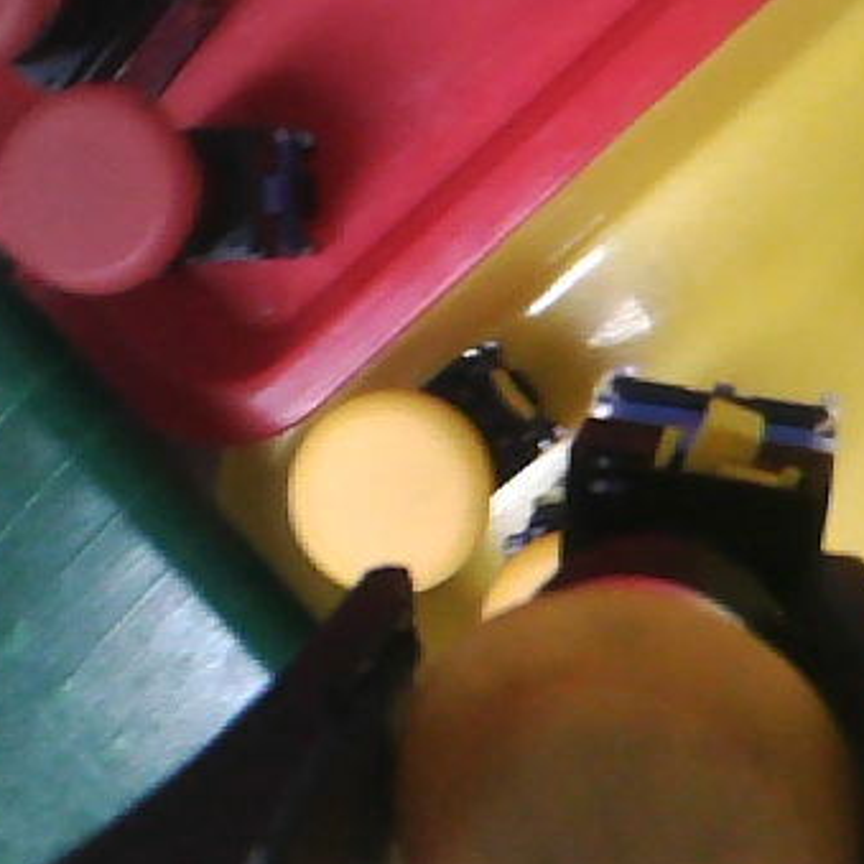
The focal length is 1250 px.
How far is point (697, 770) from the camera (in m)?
0.087
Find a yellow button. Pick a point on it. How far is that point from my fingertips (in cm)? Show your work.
Where the fingertips would meet: at (638, 661), depth ≈ 11.7 cm
Yellow button: at (391, 485), depth ≈ 23.3 cm
Forward = object depth - fingertip depth = 23.3 - 11.7 = 11.6 cm
Right of the fingertips ≈ -4.3 cm
Down from the fingertips ≈ -0.1 cm
Total distance = sqrt(forward^2 + right^2 + down^2) = sqrt(11.6^2 + (-4.3)^2 + (-0.1)^2) = 12.4 cm
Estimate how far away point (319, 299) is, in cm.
30.5
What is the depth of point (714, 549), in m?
0.117
